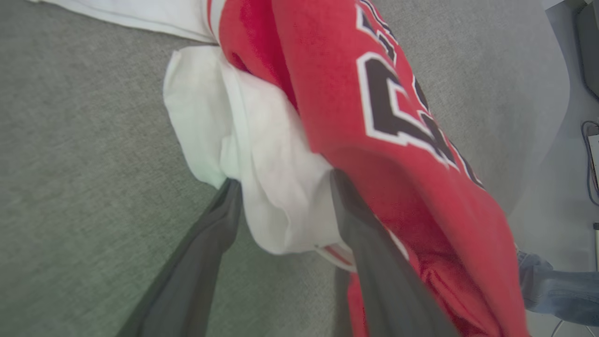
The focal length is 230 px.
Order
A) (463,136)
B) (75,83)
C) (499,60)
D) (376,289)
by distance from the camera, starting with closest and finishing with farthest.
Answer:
(376,289), (75,83), (463,136), (499,60)

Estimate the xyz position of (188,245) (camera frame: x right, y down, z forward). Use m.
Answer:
(-0.033, 0.025, 0.068)

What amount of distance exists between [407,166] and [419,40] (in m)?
0.154

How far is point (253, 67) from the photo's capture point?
96 millimetres

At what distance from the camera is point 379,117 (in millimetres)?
68

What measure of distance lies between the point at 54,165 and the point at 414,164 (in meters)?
0.134

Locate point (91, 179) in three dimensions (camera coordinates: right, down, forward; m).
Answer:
(-0.085, 0.007, 0.091)

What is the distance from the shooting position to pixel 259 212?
98 millimetres

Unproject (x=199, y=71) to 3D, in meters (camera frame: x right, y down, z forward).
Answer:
(-0.046, -0.042, 0.105)

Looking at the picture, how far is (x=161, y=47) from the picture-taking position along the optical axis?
10.7 cm

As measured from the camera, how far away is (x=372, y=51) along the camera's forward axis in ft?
0.242

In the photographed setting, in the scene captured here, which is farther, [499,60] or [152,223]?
[499,60]

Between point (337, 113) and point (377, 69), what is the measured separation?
1.9 cm

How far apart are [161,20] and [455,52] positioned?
220mm

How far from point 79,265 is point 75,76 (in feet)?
0.256

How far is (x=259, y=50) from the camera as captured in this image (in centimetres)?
9.3

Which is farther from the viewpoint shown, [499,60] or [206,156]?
[499,60]

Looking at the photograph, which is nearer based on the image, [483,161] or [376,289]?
[376,289]

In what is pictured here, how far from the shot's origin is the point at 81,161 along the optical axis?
91mm

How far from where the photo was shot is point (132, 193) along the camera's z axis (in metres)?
0.096

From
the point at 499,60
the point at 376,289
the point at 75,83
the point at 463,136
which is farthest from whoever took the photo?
the point at 499,60

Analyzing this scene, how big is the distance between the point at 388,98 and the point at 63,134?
0.410 ft

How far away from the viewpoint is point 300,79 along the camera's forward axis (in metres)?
0.082
